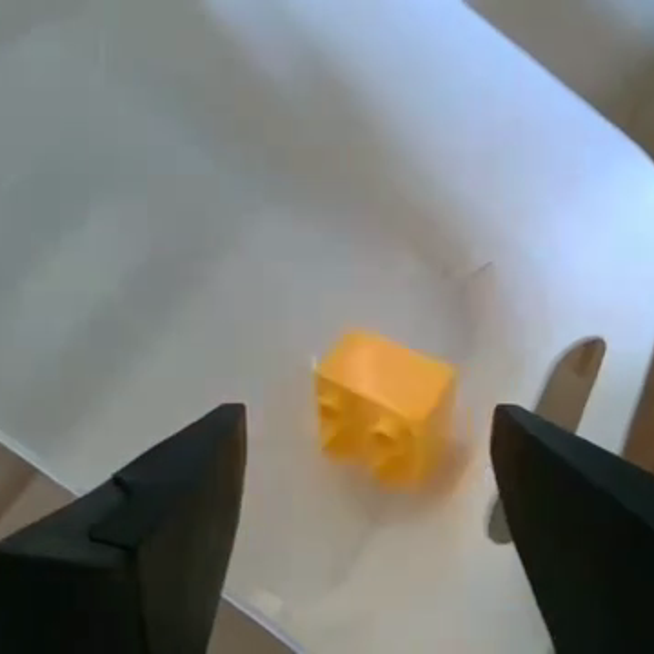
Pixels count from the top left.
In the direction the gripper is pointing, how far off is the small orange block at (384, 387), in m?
Looking down the gripper's axis, the fingertips are behind the small orange block at (384, 387) by 0.045 m.
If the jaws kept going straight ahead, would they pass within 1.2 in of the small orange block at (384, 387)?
Yes
